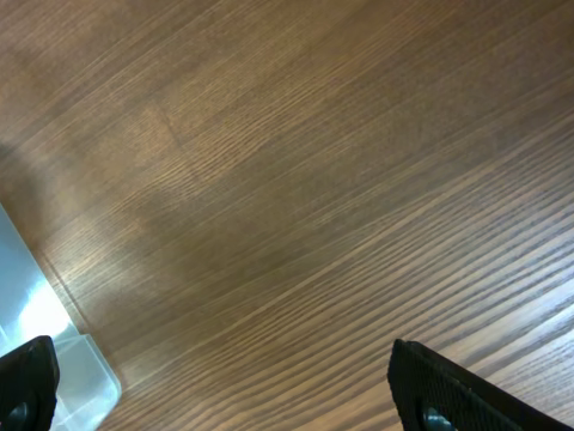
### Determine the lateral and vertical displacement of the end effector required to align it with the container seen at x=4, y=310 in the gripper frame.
You'd move 18.2 centimeters to the left and 12.4 centimeters down.

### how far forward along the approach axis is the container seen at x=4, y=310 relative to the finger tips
The container seen at x=4, y=310 is 17.2 centimeters ahead.

